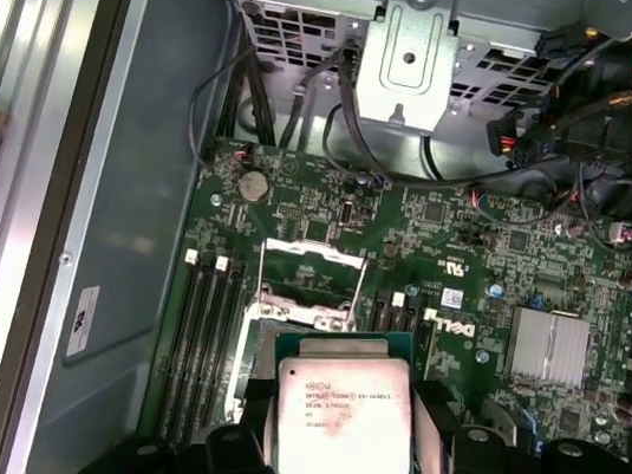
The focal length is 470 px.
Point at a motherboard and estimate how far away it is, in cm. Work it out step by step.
Pixel: (513, 305)
Edges: (173, 286), (626, 371)
Apparent size = √((626 − 173)² + (371 − 286)²) = 461 px
Actual size ≈ 30.2 cm
Depth = focal length × actual size ÷ apparent size = 470 × 30.2 ÷ 461 = 30.8 cm
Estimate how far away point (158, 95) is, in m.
0.232
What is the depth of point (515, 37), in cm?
24.4
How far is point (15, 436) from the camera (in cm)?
16.5
